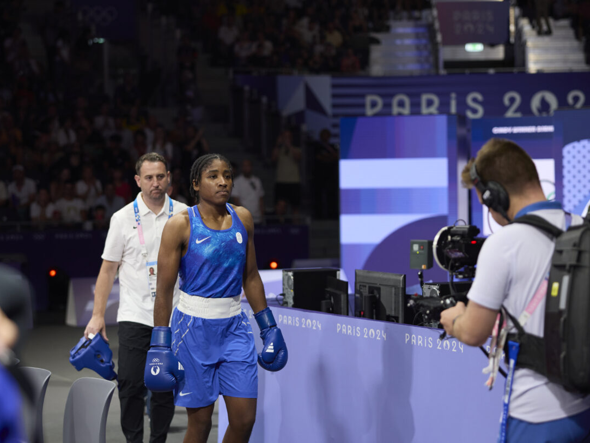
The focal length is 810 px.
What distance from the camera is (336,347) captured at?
497cm

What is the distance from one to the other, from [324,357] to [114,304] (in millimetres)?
6996

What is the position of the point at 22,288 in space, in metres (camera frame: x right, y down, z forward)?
(-0.50, 0.12, 1.45)

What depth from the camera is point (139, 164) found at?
5574mm

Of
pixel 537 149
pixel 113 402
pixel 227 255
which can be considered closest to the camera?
pixel 227 255

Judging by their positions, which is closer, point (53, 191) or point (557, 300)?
point (557, 300)

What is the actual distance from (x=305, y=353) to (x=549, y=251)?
2.71 m

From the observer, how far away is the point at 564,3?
63.3 ft

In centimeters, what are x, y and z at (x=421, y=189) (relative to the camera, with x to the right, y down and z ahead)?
(151, -38, 962)

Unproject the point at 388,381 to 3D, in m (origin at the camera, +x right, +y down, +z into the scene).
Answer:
(0.53, 0.90, 4.60)

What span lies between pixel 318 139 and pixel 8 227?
5863 millimetres

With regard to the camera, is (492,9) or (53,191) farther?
(492,9)

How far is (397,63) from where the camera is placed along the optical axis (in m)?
18.6

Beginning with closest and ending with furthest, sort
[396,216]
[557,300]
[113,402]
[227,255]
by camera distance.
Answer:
[557,300] < [227,255] < [113,402] < [396,216]

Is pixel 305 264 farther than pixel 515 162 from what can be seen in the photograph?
Yes

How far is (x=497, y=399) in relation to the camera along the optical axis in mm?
3973

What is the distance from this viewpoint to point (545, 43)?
18041 millimetres

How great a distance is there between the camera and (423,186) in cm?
962

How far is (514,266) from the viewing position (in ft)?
8.92

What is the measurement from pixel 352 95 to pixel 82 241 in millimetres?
5589

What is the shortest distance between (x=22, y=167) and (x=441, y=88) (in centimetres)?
744

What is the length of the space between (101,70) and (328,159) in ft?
18.4

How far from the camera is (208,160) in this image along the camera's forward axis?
14.8 feet
